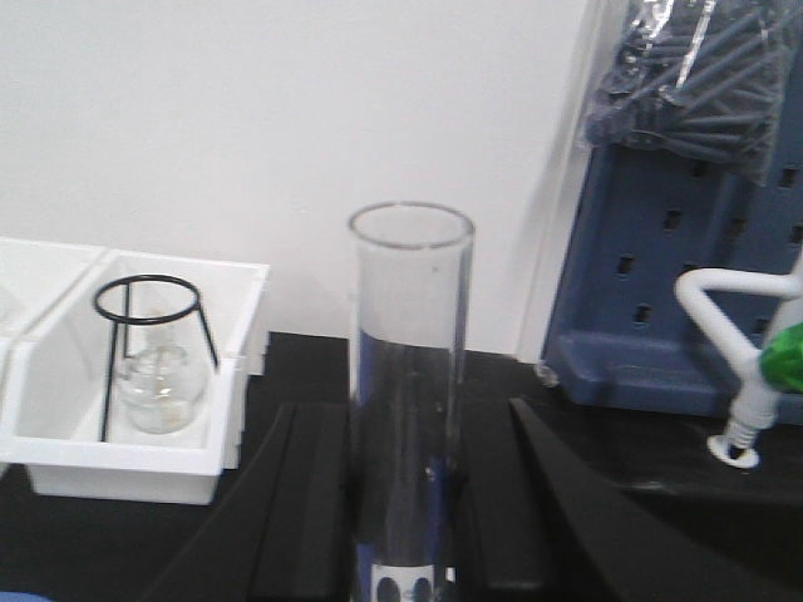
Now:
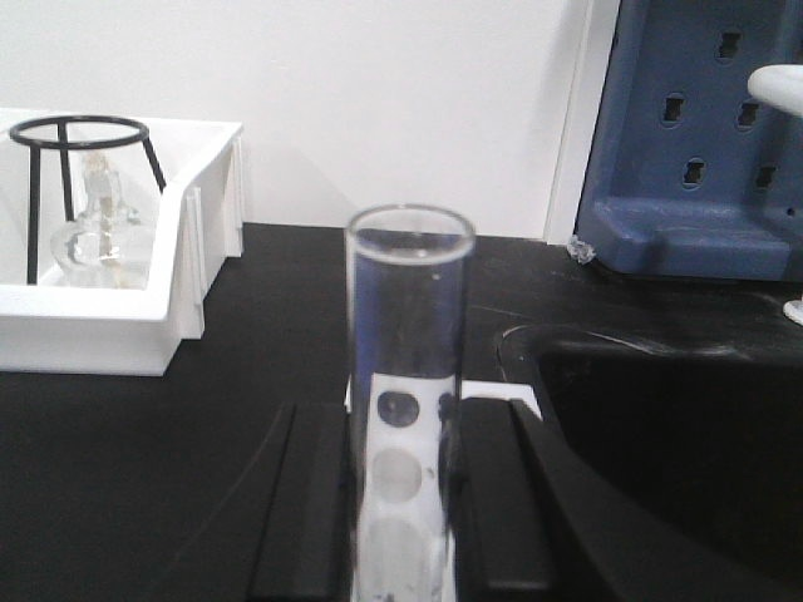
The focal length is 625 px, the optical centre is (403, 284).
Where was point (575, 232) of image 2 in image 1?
[542, 356]
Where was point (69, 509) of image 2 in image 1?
out of view
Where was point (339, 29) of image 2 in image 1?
[353, 187]
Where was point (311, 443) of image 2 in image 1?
on the gripper
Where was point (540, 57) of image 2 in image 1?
[518, 216]
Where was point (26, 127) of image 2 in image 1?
[102, 291]
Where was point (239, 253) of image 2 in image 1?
[261, 372]
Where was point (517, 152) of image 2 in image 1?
[497, 287]
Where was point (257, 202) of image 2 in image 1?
[273, 316]
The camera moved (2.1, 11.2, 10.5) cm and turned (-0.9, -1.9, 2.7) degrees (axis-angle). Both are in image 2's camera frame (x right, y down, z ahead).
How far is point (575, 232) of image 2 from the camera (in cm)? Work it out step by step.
Same point in image 1: (542, 356)
Lens distortion: small
With the camera's turn undone = (542, 356) rotated by (0.9, 1.9, -2.7) degrees = (567, 339)
Disparity in y = 339 - 232 = 107 px
Pixels from centre = 339 - 284 = 55 px
Depth = (focal length * move down - pixels from centre * move ahead) / disparity = (625 * 11.2 - 55 * 10.5) / 107 = (7000 - 577.5) / 107 = 6422.5 / 107 = 60.0 cm
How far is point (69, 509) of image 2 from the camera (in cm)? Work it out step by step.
Same point in image 1: out of view, so can't triangulate
Depth by eye: about 28.8 cm
